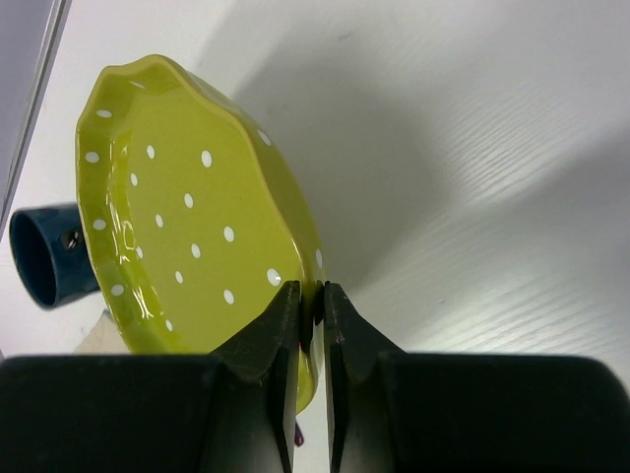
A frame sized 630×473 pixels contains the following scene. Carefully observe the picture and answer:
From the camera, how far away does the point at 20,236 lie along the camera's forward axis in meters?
0.344

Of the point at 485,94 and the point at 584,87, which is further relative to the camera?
the point at 485,94

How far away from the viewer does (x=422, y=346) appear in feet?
0.739

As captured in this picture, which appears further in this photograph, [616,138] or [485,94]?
[485,94]

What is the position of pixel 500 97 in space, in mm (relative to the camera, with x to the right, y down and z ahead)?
(86, -63, 176)

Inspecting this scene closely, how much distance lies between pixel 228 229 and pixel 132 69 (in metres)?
0.082

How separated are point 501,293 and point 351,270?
0.086 m

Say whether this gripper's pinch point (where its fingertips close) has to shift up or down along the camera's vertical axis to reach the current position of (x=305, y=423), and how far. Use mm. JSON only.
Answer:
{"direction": "down", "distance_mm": 124}

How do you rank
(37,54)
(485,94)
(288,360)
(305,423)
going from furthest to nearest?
(37,54)
(305,423)
(485,94)
(288,360)

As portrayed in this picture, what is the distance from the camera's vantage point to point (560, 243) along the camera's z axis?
0.174 meters

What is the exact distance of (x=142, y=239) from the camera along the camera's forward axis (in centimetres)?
24.0

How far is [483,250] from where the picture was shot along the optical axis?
19.4 centimetres

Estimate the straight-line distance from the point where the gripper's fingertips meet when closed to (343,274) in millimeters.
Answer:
101

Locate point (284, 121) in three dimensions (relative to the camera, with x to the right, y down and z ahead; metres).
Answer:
(-0.017, -0.073, 0.248)

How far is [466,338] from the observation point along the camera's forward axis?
20.9cm

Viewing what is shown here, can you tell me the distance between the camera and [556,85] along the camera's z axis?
6.40 inches

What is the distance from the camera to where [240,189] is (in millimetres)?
163

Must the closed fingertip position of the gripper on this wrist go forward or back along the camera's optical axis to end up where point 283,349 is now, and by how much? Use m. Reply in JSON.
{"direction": "back", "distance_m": 0.065}

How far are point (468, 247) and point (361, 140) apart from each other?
0.082m

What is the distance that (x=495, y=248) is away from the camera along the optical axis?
0.626ft

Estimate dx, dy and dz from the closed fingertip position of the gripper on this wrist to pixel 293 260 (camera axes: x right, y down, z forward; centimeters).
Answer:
(-0.7, -1.1, 0.3)

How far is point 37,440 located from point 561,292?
0.664 feet

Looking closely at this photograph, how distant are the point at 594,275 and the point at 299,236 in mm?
134

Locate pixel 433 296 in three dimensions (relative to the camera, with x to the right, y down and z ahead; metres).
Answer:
(0.068, 0.034, 0.215)

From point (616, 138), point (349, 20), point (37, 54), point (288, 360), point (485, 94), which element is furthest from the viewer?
point (37, 54)

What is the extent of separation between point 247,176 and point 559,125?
135 millimetres

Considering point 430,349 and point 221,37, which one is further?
point 221,37
